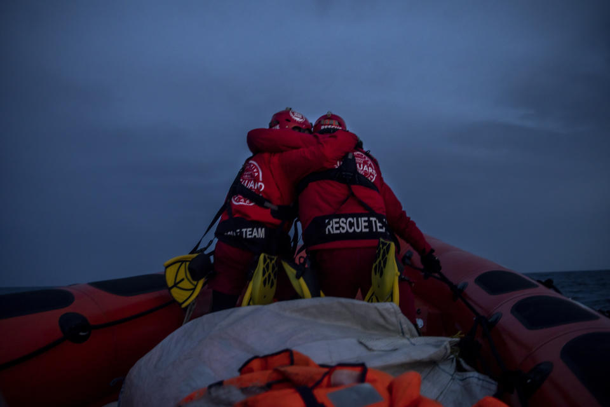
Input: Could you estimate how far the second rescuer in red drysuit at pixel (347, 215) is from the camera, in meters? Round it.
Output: Around 1.79 meters.
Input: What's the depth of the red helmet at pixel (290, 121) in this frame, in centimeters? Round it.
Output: It's roughly 238 centimeters from the lens.
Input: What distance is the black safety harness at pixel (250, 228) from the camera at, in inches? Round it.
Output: The depth is 79 inches.
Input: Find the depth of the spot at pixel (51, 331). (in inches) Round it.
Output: 59 inches.
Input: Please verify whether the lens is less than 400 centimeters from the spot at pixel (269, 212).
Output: Yes.
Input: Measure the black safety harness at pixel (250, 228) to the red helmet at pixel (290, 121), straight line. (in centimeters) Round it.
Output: Roughly 80 centimeters in a straight line.
